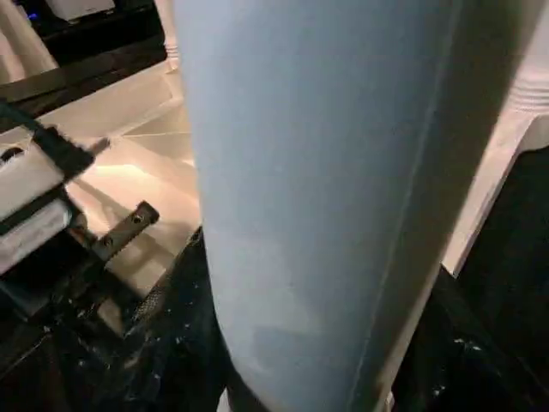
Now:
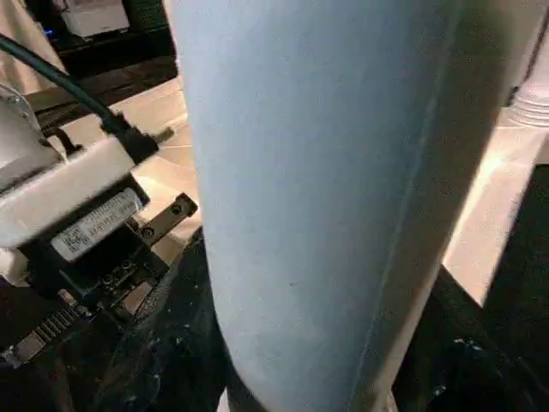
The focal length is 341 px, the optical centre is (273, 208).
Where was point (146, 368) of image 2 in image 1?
on the gripper
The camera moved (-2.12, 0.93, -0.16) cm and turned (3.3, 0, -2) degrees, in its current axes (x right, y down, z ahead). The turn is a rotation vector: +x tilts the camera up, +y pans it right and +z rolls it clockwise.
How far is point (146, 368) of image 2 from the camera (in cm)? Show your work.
Same point in image 1: it moves with the camera, so can't triangulate
Estimated depth: about 5.6 cm
